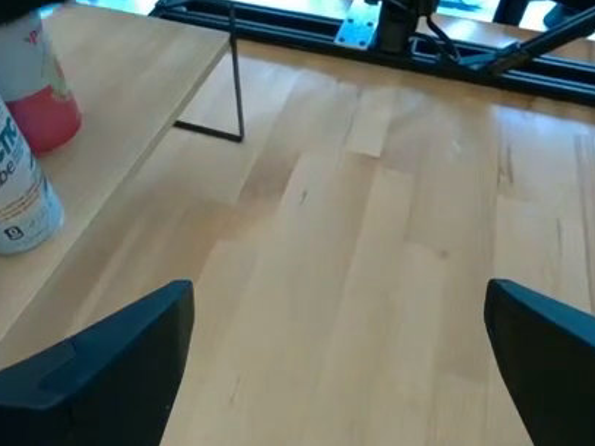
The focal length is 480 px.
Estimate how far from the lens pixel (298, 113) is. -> 0.626 meters.
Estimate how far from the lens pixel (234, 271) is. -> 0.478 meters.
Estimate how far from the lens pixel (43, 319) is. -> 0.439 meters.
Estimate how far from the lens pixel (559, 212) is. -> 0.538 meters.
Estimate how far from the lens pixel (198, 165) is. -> 0.565 meters.
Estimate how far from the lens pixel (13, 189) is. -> 0.271 meters.
